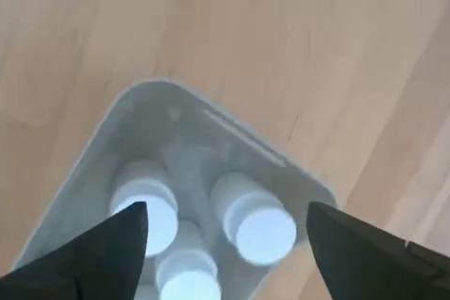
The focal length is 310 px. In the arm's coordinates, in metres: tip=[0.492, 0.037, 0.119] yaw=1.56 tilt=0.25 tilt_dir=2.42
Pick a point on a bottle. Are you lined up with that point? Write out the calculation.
Bottle: pixel (258, 224)
Going straight down, the gripper lands at: (179, 167)
Gap right in the picture ≈ 0.034 m
Gap up in the picture ≈ -0.022 m
Picture right, in the arm's axes = (cos(yaw), sin(yaw)) = (cos(1.56), sin(1.56)) = (0.011, 1.000)
Picture up, in the arm's axes = (-sin(yaw), cos(yaw)) = (-1.000, 0.011)
Move = gap right × picture right + gap up × picture up = 0.034 × (0.011, 1.000) + (-0.022) × (-1.000, 0.011) = (0.022, 0.034) m
Goal = tip + move = (0.492, 0.037) + (0.022, 0.034) = (0.514, 0.071) m
Distance to move = √(0.022² + 0.034²) = 0.040 m
Lined up (within 0.02 m)? 0.040 ≥ 0.02, so no
